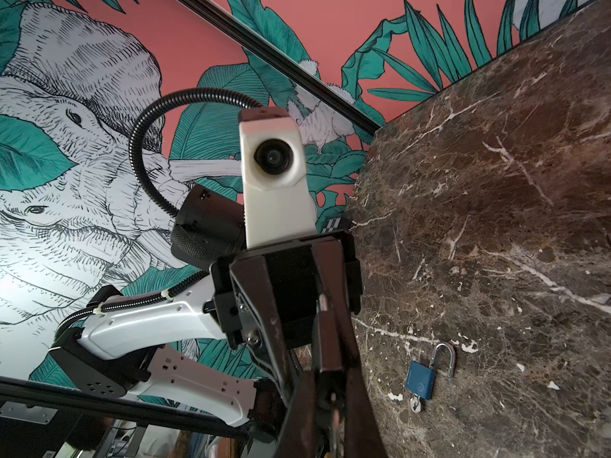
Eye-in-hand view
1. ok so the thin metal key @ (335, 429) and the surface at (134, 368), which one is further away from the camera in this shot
The surface at (134, 368)
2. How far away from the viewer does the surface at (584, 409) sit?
Approximately 7 in
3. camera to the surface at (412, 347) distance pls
Approximately 14 in
